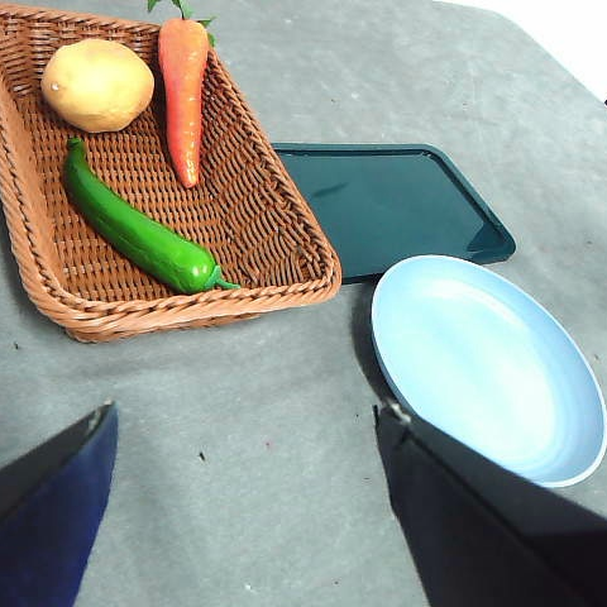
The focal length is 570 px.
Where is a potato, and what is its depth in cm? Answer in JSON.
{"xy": [96, 86], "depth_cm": 40.4}
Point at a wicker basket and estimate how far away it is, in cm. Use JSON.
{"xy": [25, 234], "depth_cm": 30.0}
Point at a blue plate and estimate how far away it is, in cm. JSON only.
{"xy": [487, 367], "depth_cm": 45.3}
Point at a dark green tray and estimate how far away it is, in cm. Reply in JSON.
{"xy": [391, 202], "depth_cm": 54.4}
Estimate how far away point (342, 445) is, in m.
0.36
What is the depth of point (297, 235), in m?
0.40
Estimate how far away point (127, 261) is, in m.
0.38
